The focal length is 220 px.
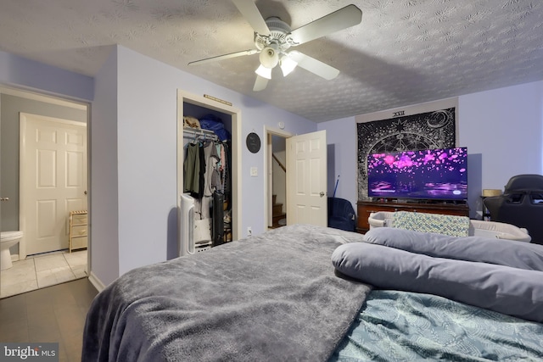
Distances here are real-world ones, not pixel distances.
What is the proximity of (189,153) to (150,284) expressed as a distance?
2301mm

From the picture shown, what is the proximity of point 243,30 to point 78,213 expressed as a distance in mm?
3418

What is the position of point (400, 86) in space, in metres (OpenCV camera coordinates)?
(1.59, -1.18, 2.68)

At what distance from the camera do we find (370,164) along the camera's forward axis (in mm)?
3545

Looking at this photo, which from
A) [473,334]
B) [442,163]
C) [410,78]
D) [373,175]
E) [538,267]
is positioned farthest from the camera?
[373,175]

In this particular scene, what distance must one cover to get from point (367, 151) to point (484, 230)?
6.85ft

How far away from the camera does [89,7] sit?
1437mm

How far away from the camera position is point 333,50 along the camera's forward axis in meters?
1.94

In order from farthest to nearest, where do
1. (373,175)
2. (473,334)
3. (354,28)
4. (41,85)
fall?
(373,175), (41,85), (354,28), (473,334)

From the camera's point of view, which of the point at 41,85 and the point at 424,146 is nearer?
the point at 41,85

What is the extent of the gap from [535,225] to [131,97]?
3.96 m

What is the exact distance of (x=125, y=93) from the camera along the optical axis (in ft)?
6.18

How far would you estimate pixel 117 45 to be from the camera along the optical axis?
1.84 m

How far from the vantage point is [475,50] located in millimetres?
1922

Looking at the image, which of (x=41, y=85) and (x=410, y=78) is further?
(x=410, y=78)

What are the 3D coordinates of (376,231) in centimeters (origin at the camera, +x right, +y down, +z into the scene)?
(56, 27, 116)

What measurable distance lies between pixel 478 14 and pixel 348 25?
1.03 m

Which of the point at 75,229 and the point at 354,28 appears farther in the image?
the point at 75,229

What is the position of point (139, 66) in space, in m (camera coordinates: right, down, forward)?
(-1.21, -1.05, 1.98)

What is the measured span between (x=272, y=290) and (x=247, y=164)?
2.34m

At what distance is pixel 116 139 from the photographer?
1831 mm

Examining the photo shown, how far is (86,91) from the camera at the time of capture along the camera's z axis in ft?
7.53

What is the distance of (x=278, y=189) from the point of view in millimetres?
5055
